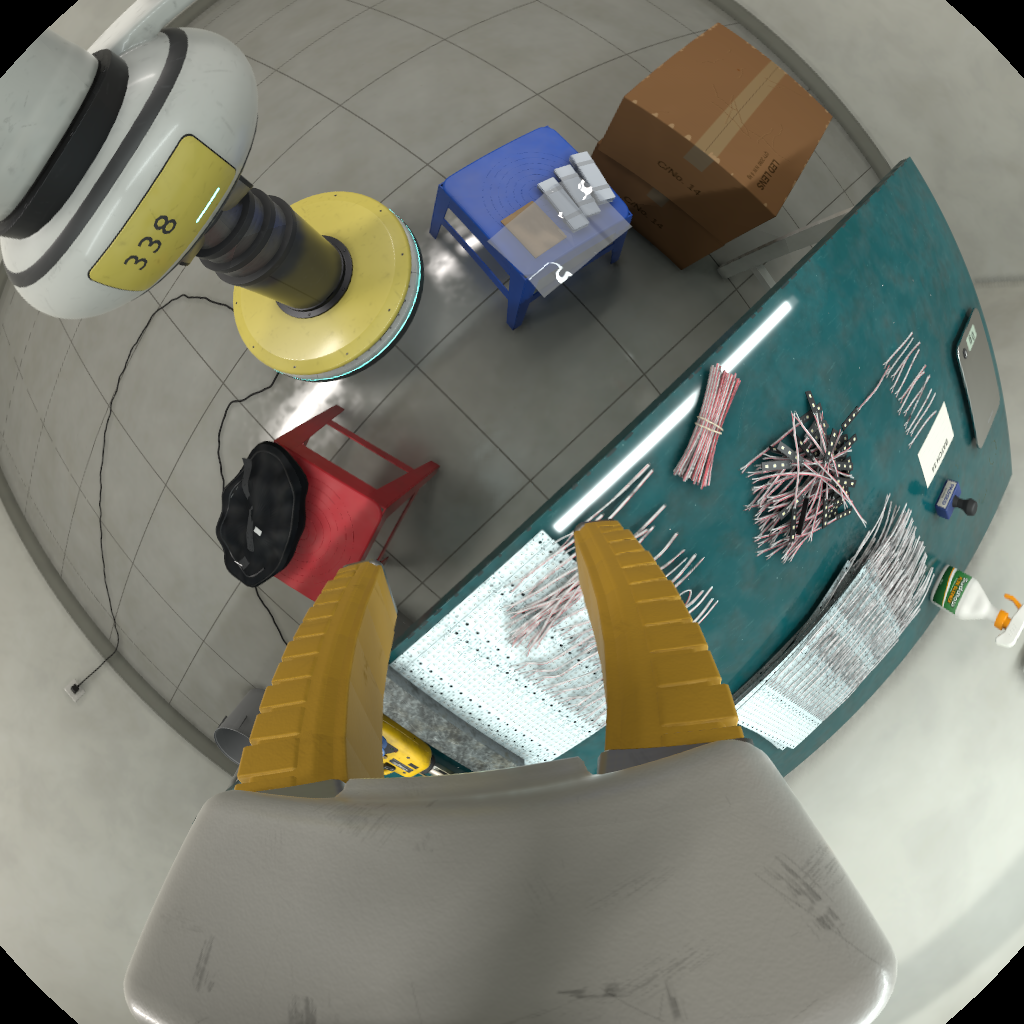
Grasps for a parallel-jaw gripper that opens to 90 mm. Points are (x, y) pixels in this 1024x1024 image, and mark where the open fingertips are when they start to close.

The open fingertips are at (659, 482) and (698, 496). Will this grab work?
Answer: No

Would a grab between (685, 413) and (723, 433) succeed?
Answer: Yes

